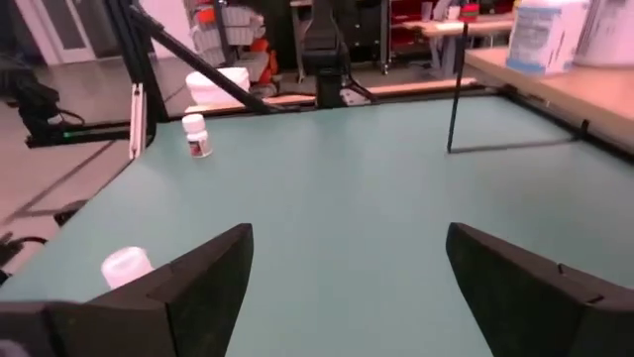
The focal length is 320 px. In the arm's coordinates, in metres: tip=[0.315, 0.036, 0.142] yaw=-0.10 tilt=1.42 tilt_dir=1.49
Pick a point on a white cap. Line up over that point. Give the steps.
White cap: pixel (126, 266)
Going straight down, the gripper lands: below the picture
Offset right in the picture: about -0.173 m
Offset up in the picture: about 0.097 m
Picture right, in the arm's axes = (cos(yaw), sin(yaw)) = (cos(-0.10), sin(-0.10)) = (0.995, -0.100)
Picture up, in the arm's axes = (-sin(yaw), cos(yaw)) = (0.100, 0.995)
Move = offset right * picture right + offset up * picture up = -0.173 * (0.995, -0.100) + 0.097 * (0.100, 0.995) = (-0.162, 0.114) m
Target = tip + move = (0.315, 0.036) + (-0.162, 0.114) = (0.153, 0.150) m
Length of the move = sqrt((-0.162)^2 + 0.114^2) = 0.198 m
Lined up before the move (within 0.02 m)? 0.198 >= 0.02, so no
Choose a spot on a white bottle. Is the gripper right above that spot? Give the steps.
White bottle: pixel (549, 19)
Going straight down, the gripper lands: below the picture
Offset right in the picture: about 0.189 m
Offset up in the picture: about 0.217 m
Picture right, in the arm's axes = (cos(yaw), sin(yaw)) = (cos(-0.10), sin(-0.10)) = (0.995, -0.100)
Picture up, in the arm's axes = (-sin(yaw), cos(yaw)) = (0.100, 0.995)
Move = offset right * picture right + offset up * picture up = 0.189 * (0.995, -0.100) + 0.217 * (0.100, 0.995) = (0.210, 0.197) m
Target = tip + move = (0.315, 0.036) + (0.210, 0.197) = (0.525, 0.233) m
Length of the move = sqrt(0.210^2 + 0.197^2) = 0.288 m
Lined up (within 0.02 m)? 0.288 >= 0.02, so no
